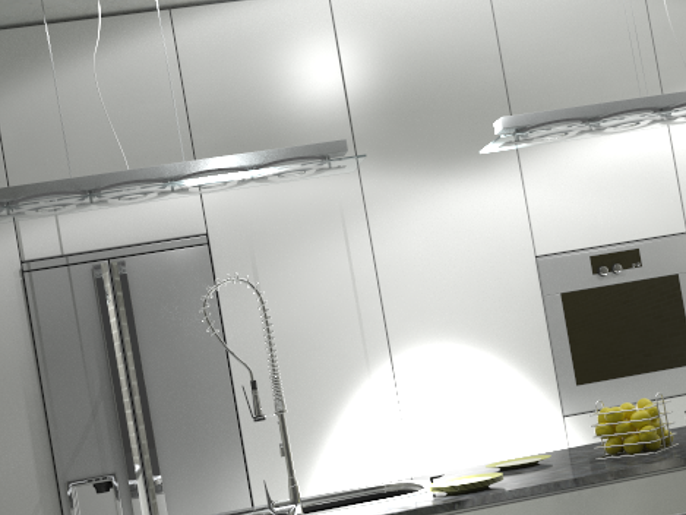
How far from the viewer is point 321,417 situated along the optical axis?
5.39 metres

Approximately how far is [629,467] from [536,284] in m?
2.03

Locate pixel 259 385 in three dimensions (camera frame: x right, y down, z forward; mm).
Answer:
(-345, 531, 5369)

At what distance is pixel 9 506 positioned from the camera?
17.0 ft

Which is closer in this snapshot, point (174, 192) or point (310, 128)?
point (174, 192)

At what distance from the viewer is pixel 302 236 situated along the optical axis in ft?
17.9

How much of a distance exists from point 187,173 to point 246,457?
5.25 feet

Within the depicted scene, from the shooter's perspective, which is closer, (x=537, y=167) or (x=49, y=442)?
(x=49, y=442)

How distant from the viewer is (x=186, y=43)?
5480 millimetres

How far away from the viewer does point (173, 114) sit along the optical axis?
5440mm

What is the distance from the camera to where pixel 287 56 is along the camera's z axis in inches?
218

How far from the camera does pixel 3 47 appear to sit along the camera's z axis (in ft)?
17.6

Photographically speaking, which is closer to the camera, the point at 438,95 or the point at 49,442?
the point at 49,442

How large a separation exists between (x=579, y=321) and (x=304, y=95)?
152cm

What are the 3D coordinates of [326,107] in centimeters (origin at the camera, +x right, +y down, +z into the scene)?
(-7, -63, 553)

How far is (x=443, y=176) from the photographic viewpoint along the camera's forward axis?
5.57 metres

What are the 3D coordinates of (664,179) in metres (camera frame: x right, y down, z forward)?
(1.42, -0.34, 5.70)

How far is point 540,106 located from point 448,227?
0.68 metres

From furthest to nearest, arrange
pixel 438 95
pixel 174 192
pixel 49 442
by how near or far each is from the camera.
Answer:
pixel 438 95 → pixel 49 442 → pixel 174 192

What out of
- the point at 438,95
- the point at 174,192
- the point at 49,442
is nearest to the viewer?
the point at 174,192

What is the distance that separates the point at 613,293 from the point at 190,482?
198cm

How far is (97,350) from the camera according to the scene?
526cm

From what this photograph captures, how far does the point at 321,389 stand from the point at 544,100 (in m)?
1.59
